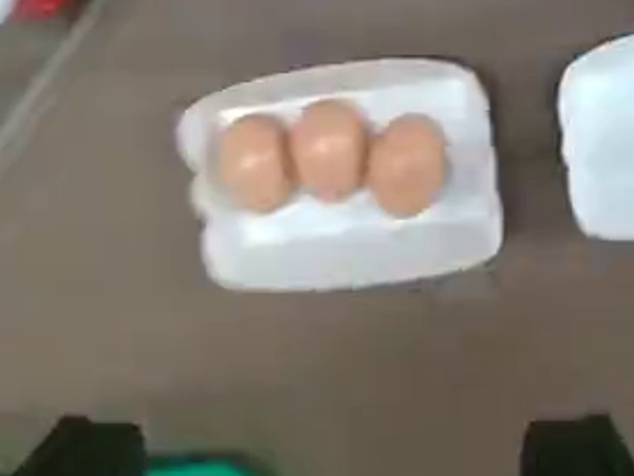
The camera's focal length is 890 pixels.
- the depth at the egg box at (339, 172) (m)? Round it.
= 0.49
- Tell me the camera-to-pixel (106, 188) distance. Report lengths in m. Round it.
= 0.55
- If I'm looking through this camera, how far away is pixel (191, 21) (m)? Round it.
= 0.51
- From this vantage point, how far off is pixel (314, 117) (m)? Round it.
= 0.49
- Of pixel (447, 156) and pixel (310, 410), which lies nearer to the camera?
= pixel (447, 156)
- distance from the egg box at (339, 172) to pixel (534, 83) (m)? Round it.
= 0.12
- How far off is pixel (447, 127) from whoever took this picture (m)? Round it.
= 0.49
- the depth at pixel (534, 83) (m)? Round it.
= 0.49
